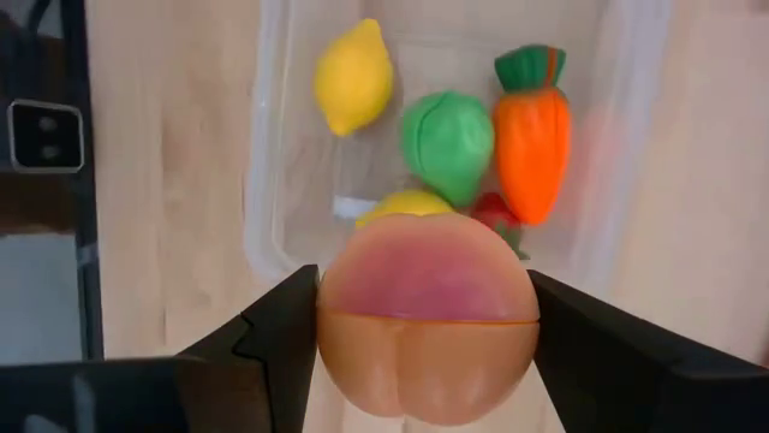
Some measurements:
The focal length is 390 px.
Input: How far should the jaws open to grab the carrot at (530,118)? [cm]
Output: roughly 4 centimetres
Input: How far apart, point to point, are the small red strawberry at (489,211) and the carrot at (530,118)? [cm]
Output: roughly 5 centimetres
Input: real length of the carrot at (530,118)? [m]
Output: roughly 0.07 metres
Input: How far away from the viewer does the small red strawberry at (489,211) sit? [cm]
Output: roughly 21 centimetres
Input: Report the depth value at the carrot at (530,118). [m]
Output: roughly 0.19 metres
